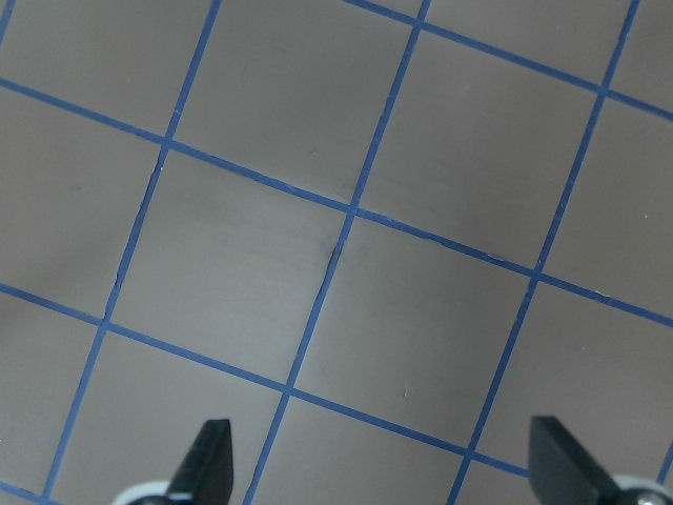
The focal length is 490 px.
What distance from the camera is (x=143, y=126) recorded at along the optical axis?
594 mm

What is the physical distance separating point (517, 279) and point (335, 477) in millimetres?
335

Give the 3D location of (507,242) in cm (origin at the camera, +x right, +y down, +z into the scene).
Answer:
(20.5, -1.1, 60.0)

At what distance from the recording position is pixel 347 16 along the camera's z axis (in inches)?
23.24

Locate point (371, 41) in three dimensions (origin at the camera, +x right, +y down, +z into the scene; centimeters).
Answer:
(3.7, -25.5, 59.1)

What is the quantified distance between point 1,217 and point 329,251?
406 millimetres

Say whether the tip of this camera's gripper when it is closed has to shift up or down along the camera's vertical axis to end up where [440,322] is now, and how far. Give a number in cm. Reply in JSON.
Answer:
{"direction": "down", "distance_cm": 2.9}

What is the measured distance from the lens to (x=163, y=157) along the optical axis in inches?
23.43

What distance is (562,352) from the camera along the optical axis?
1.983 ft

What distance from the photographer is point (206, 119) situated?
594 millimetres

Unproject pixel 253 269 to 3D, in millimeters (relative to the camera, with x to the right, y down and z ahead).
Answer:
(-107, 23, 600)

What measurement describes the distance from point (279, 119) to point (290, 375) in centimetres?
31.5

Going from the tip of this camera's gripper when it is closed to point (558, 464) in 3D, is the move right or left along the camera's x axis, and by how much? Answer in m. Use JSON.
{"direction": "right", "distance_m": 0.045}

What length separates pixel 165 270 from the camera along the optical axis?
0.599 meters

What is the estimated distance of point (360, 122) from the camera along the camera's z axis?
0.595 metres

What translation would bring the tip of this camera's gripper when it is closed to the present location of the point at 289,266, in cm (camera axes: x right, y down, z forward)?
(-7.5, -4.0, 43.9)

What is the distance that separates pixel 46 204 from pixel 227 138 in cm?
23.7

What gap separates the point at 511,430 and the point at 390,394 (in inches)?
6.24

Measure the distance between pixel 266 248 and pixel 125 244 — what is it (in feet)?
0.568

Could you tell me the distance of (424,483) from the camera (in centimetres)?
60.9

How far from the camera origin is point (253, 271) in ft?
1.968

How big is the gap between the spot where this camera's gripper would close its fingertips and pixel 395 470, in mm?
500
